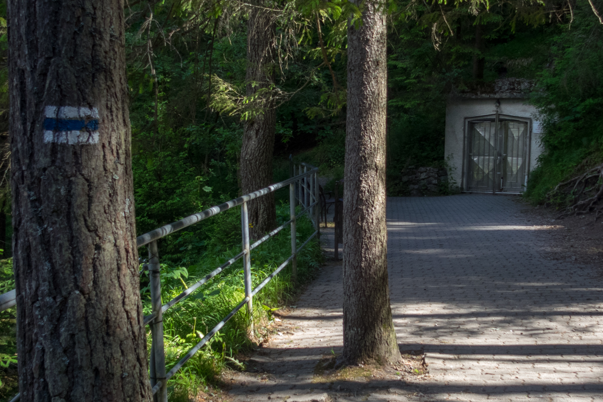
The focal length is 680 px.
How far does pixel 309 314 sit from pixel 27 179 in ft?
17.7

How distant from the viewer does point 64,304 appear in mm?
2084

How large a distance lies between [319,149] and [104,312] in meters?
22.8

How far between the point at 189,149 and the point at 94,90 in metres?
15.5

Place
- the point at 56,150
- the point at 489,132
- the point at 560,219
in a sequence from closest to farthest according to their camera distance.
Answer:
1. the point at 56,150
2. the point at 560,219
3. the point at 489,132

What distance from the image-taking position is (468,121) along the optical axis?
73.2 ft

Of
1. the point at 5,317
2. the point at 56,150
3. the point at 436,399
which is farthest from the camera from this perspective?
the point at 5,317

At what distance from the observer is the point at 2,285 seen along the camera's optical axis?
19.4 ft

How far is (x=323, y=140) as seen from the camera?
2533cm

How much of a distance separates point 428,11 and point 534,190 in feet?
37.9

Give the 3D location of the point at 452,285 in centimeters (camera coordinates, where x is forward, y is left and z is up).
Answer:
(853, -192, -107)

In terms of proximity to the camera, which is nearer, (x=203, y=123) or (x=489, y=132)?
(x=203, y=123)

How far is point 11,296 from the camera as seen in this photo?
2540mm

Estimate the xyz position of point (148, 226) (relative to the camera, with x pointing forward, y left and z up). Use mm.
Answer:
(13921, 3075, -513)

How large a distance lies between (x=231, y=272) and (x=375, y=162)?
339 cm

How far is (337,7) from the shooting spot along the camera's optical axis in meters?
4.43

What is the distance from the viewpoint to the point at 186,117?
37.6ft

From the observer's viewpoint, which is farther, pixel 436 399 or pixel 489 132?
pixel 489 132

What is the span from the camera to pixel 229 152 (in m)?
16.6

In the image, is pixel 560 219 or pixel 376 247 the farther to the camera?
pixel 560 219

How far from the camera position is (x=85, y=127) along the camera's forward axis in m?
2.08

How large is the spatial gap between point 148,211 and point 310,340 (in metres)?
8.37

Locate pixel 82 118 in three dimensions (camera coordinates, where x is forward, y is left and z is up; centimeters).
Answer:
(207, 65, 24)
